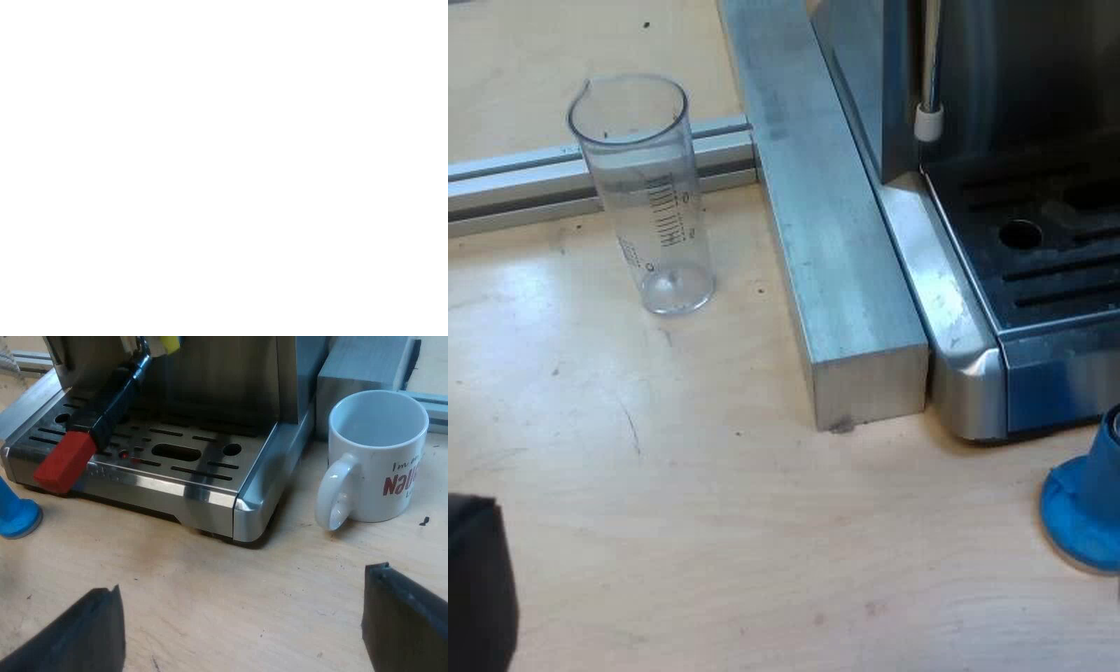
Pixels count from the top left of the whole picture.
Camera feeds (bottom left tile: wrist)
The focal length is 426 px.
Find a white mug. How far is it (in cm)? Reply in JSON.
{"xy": [375, 455], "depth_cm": 35.1}
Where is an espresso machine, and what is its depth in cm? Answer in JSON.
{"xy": [210, 486], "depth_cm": 39.8}
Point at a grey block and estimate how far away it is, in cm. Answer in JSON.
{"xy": [364, 364], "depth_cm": 45.3}
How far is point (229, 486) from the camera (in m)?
0.395
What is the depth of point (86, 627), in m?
0.093
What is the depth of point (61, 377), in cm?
54.4
